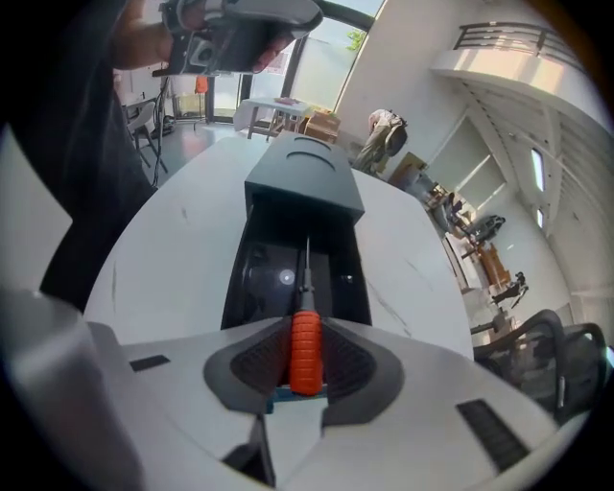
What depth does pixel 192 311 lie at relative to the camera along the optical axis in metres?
0.141

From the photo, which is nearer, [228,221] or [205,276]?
[205,276]

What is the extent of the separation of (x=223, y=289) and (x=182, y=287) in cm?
5.7

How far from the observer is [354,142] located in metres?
2.401

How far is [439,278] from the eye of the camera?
1.006ft

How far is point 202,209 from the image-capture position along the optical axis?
21.9 cm

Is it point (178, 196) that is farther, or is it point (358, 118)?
point (358, 118)

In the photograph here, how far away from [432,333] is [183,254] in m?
0.473

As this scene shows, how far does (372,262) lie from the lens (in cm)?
26.3

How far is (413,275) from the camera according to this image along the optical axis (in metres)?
0.278

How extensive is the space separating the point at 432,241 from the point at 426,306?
0.812 ft

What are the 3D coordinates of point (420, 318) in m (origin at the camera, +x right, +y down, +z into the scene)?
(0.222, 0.147, 0.228)

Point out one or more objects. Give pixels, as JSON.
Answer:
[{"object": "worktop", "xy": [162, 240]}, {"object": "screwdriver", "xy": [305, 362]}, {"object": "open dark container", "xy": [256, 279]}]

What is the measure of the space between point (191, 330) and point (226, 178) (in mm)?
288

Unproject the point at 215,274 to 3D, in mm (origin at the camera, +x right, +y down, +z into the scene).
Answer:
(-128, 40, 174)

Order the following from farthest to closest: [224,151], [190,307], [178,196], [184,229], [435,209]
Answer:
[435,209] > [224,151] > [178,196] > [184,229] > [190,307]

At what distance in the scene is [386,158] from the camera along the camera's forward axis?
260.3 cm

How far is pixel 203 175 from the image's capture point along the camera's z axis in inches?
10.17
